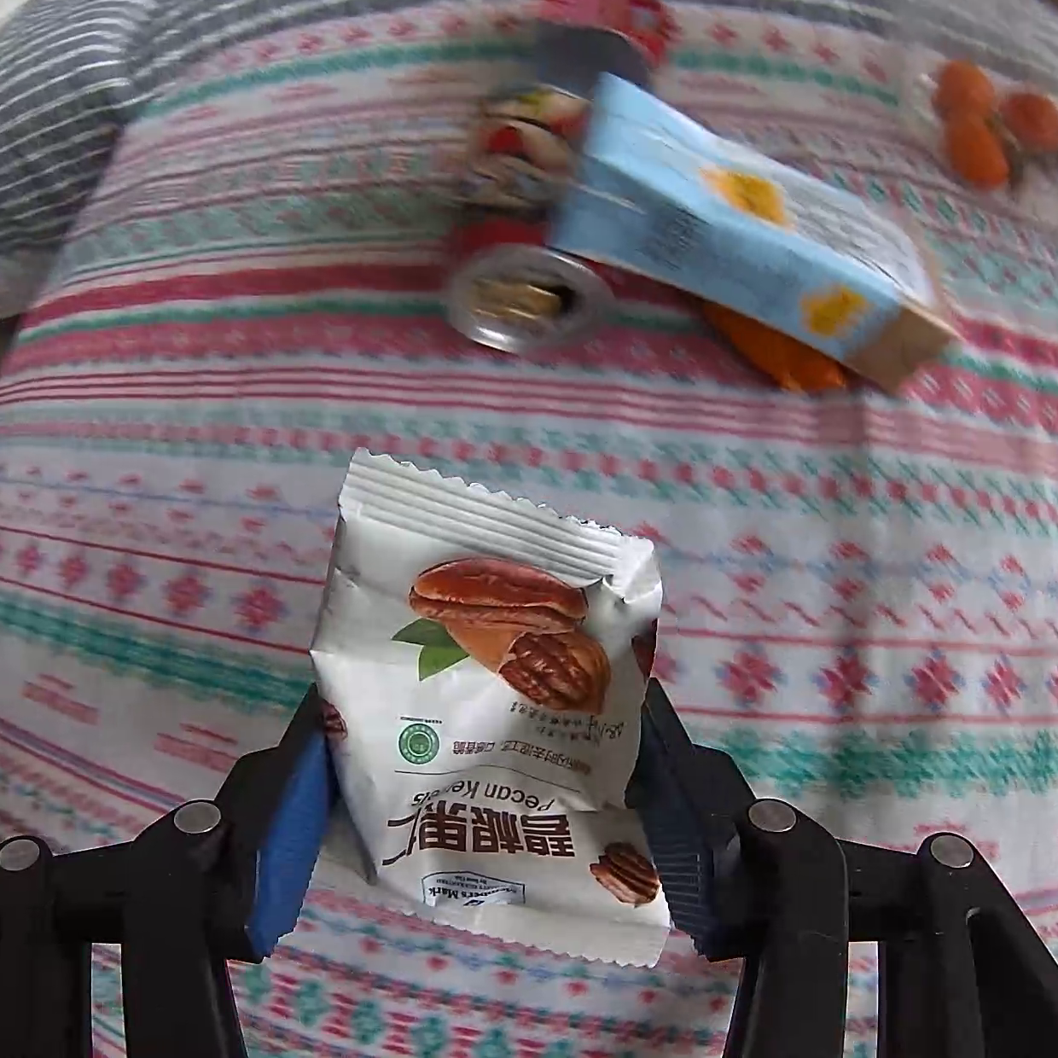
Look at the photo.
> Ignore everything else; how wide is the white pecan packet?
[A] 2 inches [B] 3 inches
[A] 2 inches
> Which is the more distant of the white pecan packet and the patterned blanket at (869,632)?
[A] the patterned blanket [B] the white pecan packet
[A] the patterned blanket
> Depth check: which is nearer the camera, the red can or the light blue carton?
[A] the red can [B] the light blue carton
[B] the light blue carton
